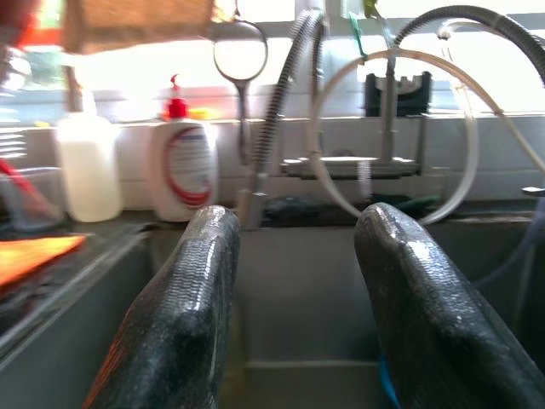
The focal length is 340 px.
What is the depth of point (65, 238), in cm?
38.7
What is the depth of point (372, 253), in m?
0.087
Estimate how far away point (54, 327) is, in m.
0.257
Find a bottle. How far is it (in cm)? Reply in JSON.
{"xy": [182, 164], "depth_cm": 42.9}
